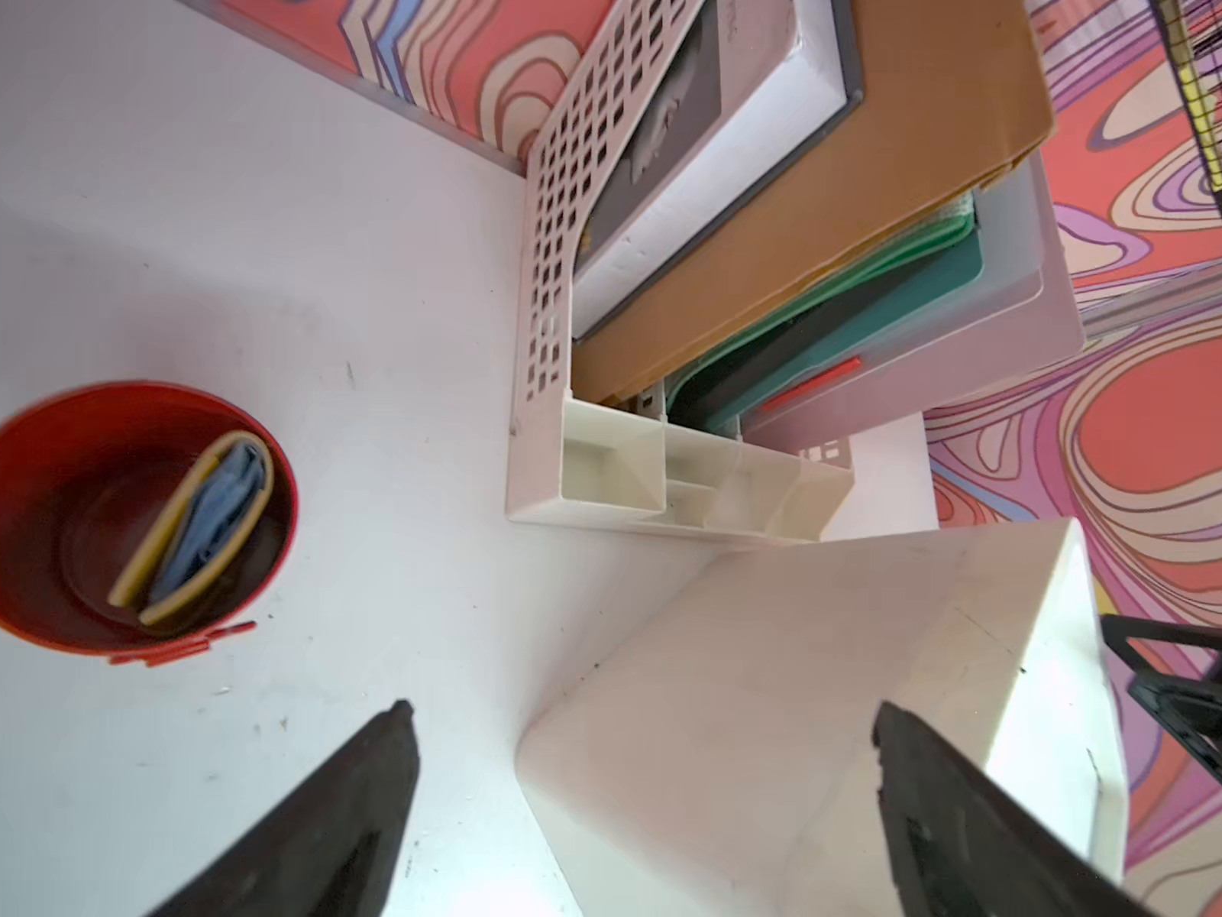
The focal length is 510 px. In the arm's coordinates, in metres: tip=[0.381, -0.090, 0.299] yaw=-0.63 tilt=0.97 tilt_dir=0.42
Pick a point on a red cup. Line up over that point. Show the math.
Red cup: at (64, 485)
Spot straight below the gripper: (367, 669)
Gap right in the picture: about -0.140 m
Gap up in the picture: about 0.077 m
Picture right, in the arm's axes = (cos(yaw), sin(yaw)) = (cos(-0.63), sin(-0.63)) = (0.808, -0.589)
Picture up, in the arm's axes = (-sin(yaw), cos(yaw)) = (0.589, 0.808)
Move = gap right * picture right + gap up * picture up = -0.140 * (0.808, -0.589) + 0.077 * (0.589, 0.808) = (-0.068, 0.145) m
Target = tip + move = (0.381, -0.090) + (-0.068, 0.145) = (0.313, 0.055) m
Distance to move = sqrt((-0.068)^2 + 0.145^2) = 0.160 m
Lined up to begin with (within 0.02 m)? 0.160 >= 0.02, so no
